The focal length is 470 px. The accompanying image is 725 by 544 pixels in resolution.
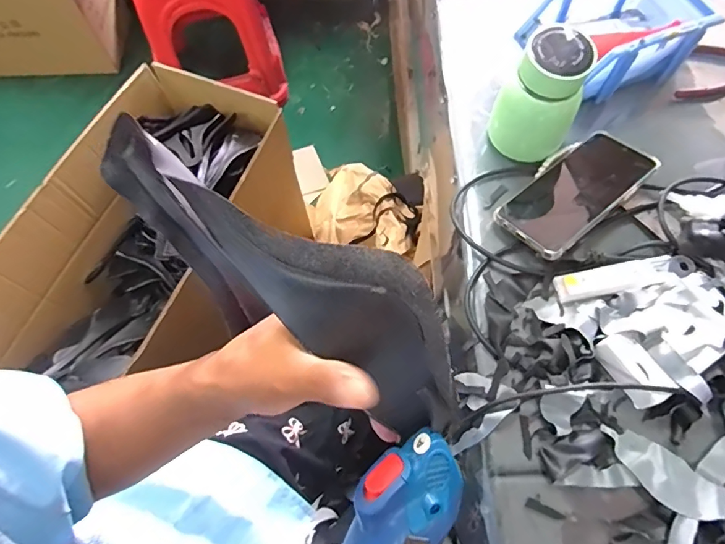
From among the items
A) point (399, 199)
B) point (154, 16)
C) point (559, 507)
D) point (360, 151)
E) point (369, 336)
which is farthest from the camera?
point (360, 151)

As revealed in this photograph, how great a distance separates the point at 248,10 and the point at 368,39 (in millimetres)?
598

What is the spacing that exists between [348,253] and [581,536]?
0.33 m

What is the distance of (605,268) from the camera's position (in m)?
0.45

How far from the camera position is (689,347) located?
0.40 m

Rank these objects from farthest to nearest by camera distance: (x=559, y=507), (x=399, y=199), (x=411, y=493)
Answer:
(x=399, y=199) → (x=559, y=507) → (x=411, y=493)

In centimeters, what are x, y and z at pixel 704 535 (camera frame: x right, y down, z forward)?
(26.9, 20.6, 36.6)

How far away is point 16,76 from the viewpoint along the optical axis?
1.78m

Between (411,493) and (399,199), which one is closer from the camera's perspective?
(411,493)

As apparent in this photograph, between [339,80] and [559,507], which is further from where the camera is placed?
[339,80]

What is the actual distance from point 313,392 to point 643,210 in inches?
17.15

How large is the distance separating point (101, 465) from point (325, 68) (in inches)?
66.62

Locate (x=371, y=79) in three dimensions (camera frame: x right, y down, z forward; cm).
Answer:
(3.5, -71.3, 172.9)

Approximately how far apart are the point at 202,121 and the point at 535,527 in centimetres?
88.0

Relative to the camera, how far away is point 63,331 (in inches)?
38.85

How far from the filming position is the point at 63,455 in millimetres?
268

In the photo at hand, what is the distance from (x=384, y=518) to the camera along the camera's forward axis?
220mm

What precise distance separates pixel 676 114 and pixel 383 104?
121.0 centimetres

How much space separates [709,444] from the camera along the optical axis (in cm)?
39.8

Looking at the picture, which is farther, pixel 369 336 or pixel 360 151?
pixel 360 151

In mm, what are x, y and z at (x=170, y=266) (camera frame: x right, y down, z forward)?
(-398, -11, 971)

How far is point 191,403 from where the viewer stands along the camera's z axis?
0.919 ft

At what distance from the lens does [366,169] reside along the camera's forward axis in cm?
119.8
